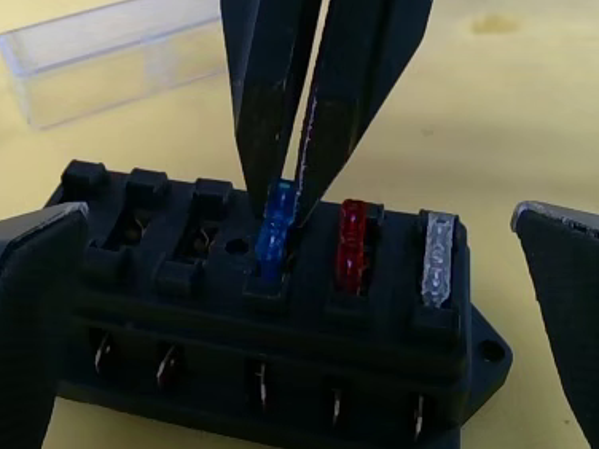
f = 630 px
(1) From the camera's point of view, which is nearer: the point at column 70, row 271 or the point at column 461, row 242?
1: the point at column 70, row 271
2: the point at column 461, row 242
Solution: 1: the point at column 70, row 271
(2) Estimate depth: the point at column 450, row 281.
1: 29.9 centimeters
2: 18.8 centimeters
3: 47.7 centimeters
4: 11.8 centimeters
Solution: 4: 11.8 centimeters
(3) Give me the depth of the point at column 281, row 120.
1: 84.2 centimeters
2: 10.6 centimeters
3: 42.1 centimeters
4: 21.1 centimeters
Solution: 2: 10.6 centimeters
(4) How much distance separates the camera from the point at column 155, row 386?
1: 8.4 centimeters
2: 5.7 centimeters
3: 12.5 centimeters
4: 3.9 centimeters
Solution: 3: 12.5 centimeters
